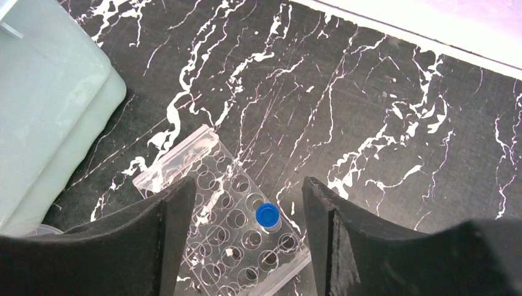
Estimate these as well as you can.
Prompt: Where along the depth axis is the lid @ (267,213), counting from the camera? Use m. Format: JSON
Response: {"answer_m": 0.148}

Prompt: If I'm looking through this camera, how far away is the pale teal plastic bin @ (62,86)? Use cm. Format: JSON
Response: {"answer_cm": 19.3}

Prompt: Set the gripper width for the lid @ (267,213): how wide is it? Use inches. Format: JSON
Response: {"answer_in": 0.5}

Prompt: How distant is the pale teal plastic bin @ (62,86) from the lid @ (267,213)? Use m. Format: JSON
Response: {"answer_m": 0.176}

